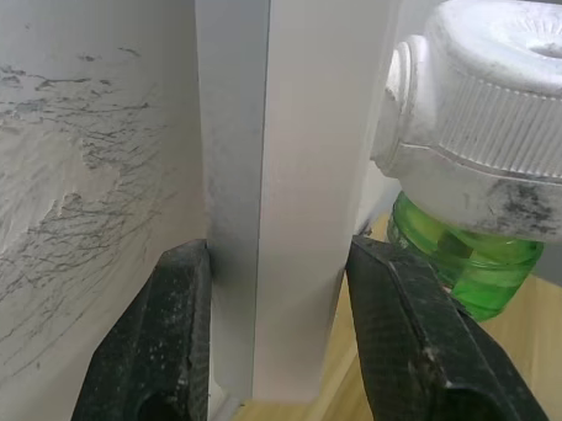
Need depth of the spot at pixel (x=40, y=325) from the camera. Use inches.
The depth is 4.5 in.
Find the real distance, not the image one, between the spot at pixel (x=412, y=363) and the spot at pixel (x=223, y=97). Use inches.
roughly 1.9 in
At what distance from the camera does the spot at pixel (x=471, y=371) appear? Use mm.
That's 63 mm.
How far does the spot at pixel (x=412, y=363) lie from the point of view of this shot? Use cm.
Somewhere near 6.6 cm.
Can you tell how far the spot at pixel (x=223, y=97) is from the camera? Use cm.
Looks like 7.6 cm.
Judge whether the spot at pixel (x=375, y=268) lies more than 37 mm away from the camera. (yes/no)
yes
